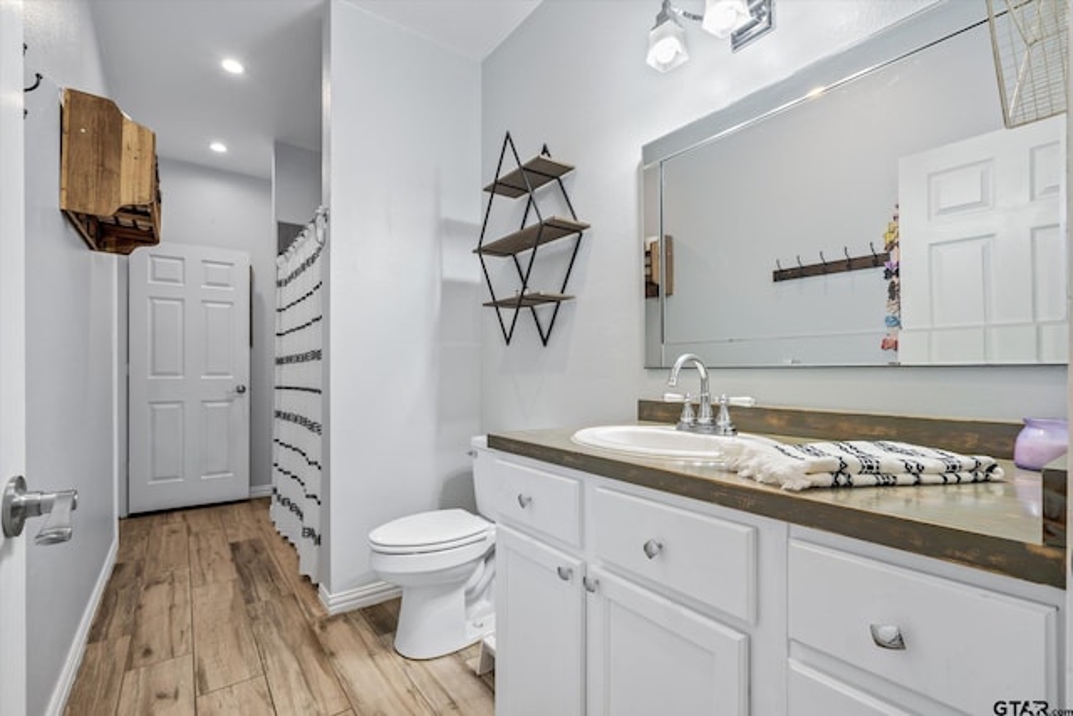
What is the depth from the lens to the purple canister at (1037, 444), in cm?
84.6
